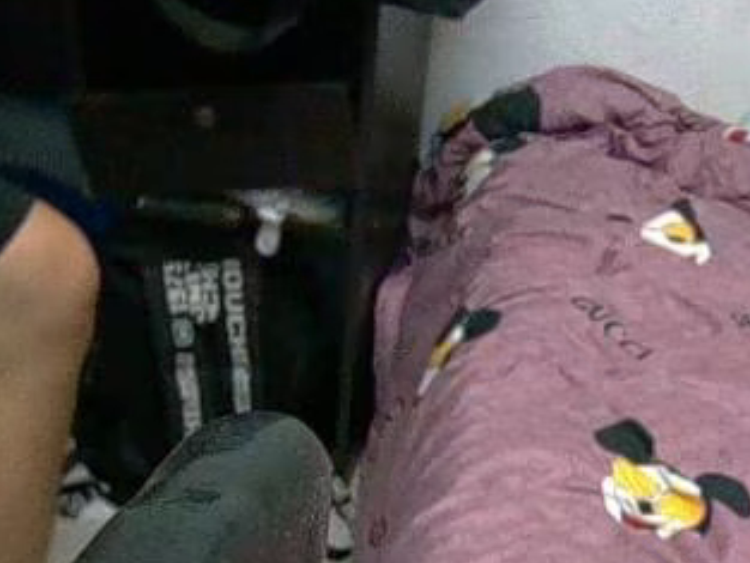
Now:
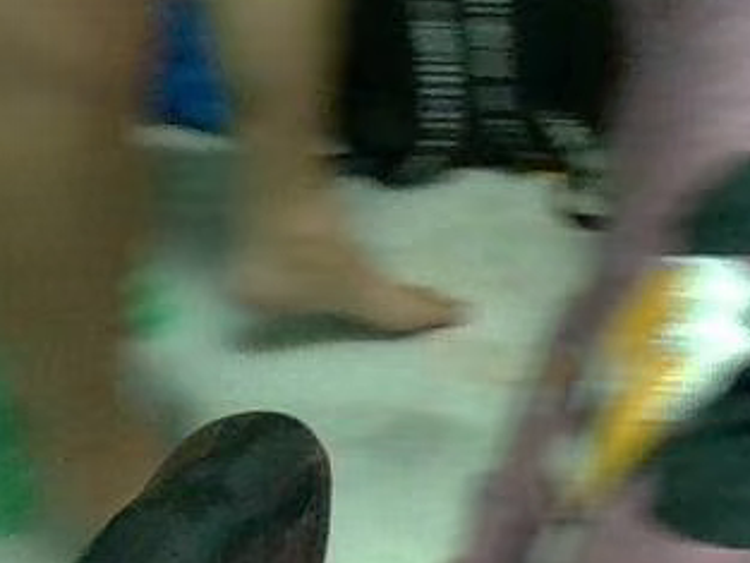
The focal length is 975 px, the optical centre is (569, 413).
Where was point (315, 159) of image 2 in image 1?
[42, 550]
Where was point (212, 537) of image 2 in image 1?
on the gripper
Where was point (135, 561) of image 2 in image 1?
on the gripper
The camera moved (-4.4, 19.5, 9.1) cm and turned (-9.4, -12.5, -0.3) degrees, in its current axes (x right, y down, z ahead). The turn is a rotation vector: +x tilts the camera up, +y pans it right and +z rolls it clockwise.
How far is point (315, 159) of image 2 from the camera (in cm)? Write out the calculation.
Same point in image 1: (42, 550)
Lens distortion: small
Corrected for the turn = (42, 550) rotated by (9.4, 12.5, 0.3) degrees = (295, 382)
Shift in y = 382 - 159 = 223 px
Pixels from centre = 382 - 413 = -31 px
Depth = (focal length · move down - pixels from centre · move ahead) / shift = (975 · 19.5 - (-31) · 9.1) / 223 = (19012.5 - (-282.1)) / 223 = 19294.6 / 223 = 86.5 cm
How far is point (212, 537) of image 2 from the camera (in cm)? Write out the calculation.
Same point in image 1: it moves with the camera, so can't triangulate
Estimated depth ≈ 7.1 cm
